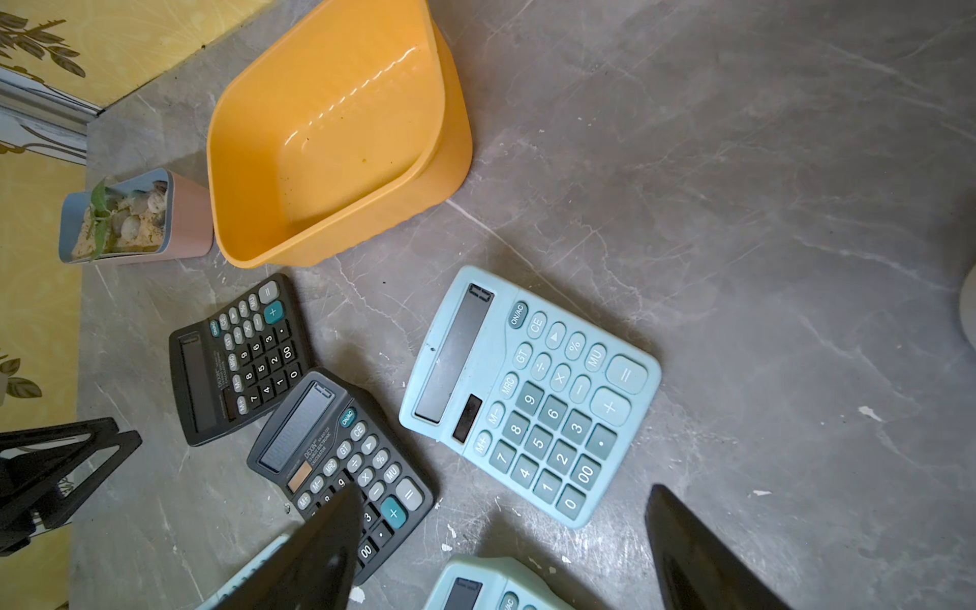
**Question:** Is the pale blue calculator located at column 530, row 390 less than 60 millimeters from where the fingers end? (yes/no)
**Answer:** No.

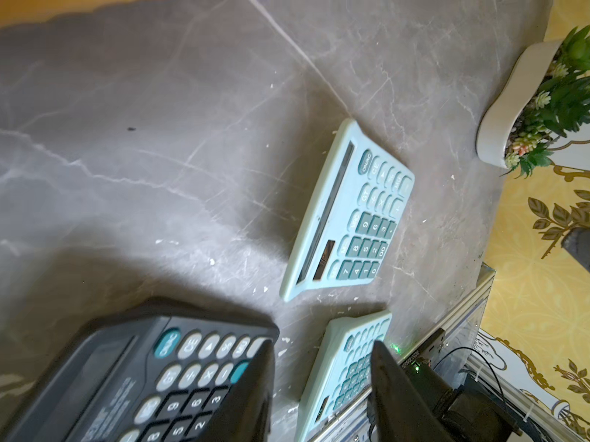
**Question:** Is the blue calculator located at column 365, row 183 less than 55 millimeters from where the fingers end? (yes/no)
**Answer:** No.

